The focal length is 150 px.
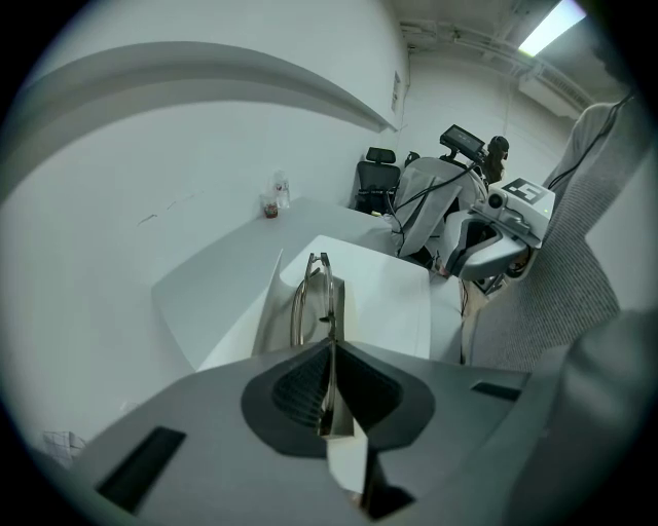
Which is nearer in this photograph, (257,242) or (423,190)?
(423,190)

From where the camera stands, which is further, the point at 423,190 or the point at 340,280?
the point at 423,190

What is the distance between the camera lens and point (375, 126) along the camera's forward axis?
1.55m

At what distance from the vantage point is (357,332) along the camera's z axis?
0.17 metres

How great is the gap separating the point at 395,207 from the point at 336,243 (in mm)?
408

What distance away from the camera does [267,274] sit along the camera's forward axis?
1.692 feet

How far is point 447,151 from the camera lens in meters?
1.67

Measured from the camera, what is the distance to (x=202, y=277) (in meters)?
0.48

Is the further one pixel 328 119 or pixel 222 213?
pixel 328 119

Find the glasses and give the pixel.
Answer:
(297,316)

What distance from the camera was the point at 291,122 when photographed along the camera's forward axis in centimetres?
68.3

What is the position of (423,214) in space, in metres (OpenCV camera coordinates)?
(0.284, -0.144, 0.423)

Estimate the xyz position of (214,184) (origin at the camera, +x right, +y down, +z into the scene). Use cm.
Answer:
(-48.9, -32.5, 52.6)

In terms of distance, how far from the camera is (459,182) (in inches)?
12.78

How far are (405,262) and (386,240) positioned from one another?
0.46 metres

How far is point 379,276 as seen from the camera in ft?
0.77

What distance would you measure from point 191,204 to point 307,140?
0.79 m

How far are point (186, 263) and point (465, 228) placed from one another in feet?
2.82

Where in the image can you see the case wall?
(270, 307)
